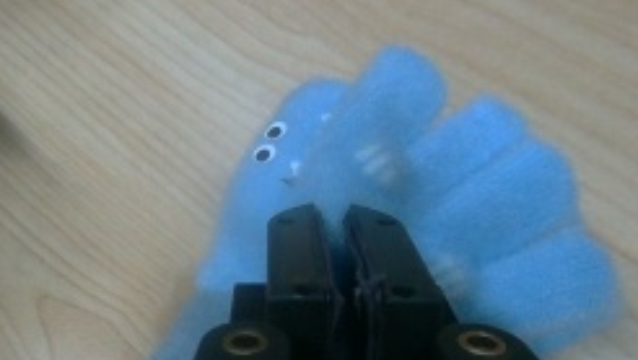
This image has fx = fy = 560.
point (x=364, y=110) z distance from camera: 0.113 meters.
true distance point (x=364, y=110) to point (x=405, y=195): 0.019 meters.
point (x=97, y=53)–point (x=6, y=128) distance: 0.043 meters.
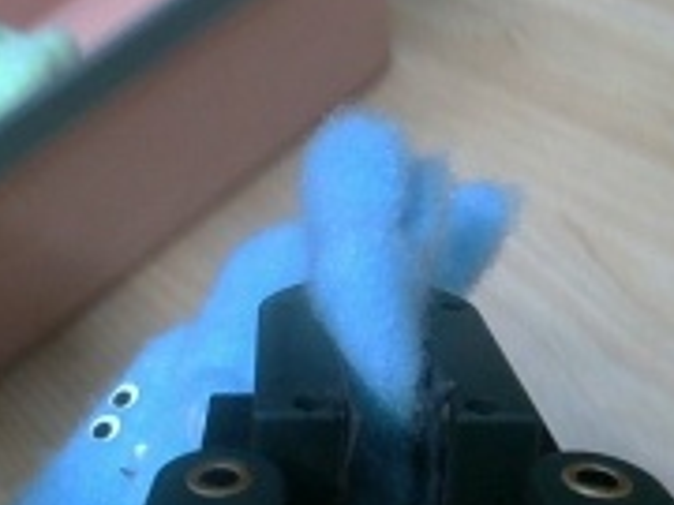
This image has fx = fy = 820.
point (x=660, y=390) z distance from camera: 0.228 meters.
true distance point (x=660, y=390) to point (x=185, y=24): 0.171 meters.
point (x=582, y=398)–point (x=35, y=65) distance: 0.219 meters.
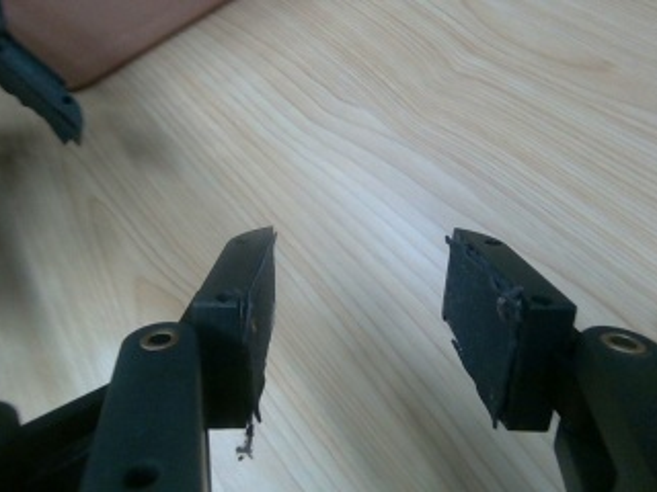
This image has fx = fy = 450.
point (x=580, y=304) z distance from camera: 0.154 meters.
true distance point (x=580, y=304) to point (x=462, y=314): 0.082 meters.
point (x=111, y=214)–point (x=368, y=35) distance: 0.162 meters.
